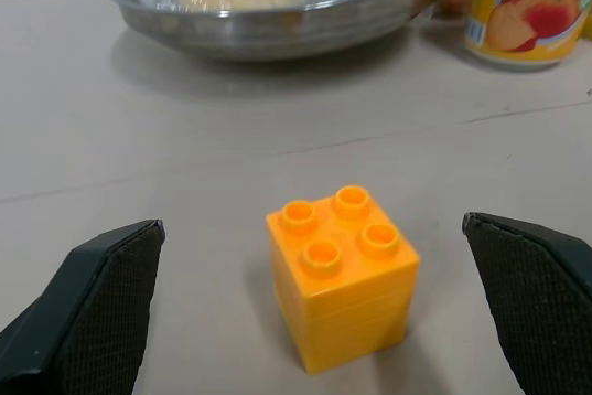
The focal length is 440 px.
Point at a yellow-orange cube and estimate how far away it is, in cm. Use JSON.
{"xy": [343, 277], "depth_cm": 10.8}
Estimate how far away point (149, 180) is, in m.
0.203
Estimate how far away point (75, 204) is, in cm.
19.3
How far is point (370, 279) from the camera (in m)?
0.109
